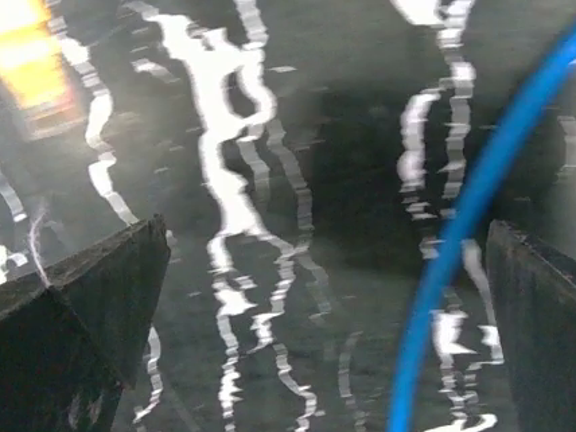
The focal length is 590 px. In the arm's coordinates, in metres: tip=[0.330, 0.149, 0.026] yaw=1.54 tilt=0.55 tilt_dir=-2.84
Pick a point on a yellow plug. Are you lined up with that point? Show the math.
Yellow plug: at (2, 14)
Going straight down, the gripper lands at: (333, 213)
Error right in the picture ≈ -0.053 m
Error up in the picture ≈ 0.057 m
Picture right, in the arm's axes = (cos(yaw), sin(yaw)) = (cos(1.54), sin(1.54)) = (0.031, 1.000)
Picture up, in the arm's axes = (-sin(yaw), cos(yaw)) = (-1.000, 0.031)
Move = error right · picture right + error up · picture up = -0.053 · (0.031, 1.000) + 0.057 · (-1.000, 0.031) = (-0.059, -0.051) m
New position = tip + move = (0.330, 0.149) + (-0.059, -0.051) = (0.271, 0.098) m
Length of the move = √((-0.059)² + (-0.051)²) = 0.078 m
Lined up (within 0.02 m)? 0.078 ≥ 0.02, so no
